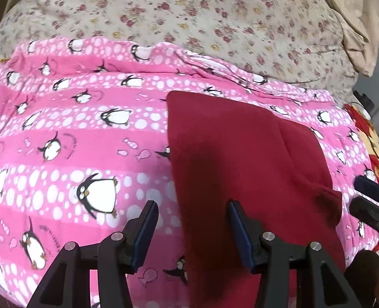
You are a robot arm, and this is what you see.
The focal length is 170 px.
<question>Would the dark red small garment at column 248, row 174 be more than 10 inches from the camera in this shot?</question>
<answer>no</answer>
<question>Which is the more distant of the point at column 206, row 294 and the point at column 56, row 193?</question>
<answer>the point at column 56, row 193</answer>
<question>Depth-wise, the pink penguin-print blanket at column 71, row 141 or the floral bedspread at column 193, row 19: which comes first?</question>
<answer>the pink penguin-print blanket</answer>
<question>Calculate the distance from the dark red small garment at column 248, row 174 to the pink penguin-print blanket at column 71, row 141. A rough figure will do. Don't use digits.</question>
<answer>nine inches</answer>
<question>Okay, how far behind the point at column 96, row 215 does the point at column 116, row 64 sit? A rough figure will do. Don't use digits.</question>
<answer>seven inches</answer>
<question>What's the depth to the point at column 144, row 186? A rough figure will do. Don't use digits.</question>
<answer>seven inches</answer>
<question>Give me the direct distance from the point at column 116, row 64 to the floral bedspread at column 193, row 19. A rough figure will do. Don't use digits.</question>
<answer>nine inches</answer>
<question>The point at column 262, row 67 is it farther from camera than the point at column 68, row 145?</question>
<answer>yes</answer>
